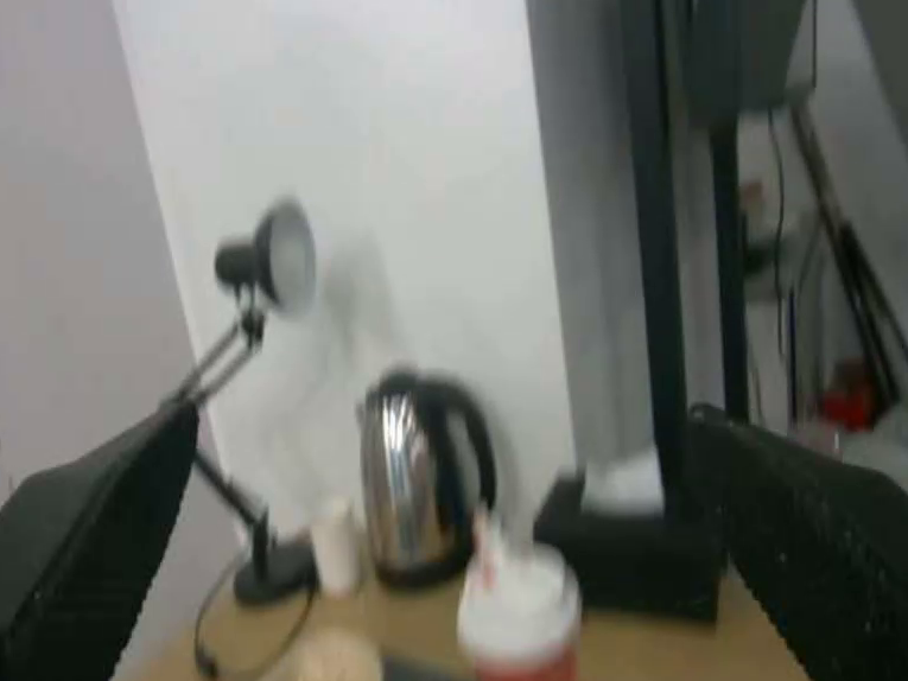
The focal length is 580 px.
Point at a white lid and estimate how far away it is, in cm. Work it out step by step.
Pixel: (520, 602)
Edge pixels: (463, 590), (578, 618)
Apparent size = sqrt((578 - 463)^2 + (618 - 590)^2) = 118 px
Physical size: about 8.4 cm
Depth = focal length * physical size / apparent size = 580 * 8.4 / 118 = 41.3 cm
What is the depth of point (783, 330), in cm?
164.4
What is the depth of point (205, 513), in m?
1.35
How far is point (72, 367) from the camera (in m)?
1.17
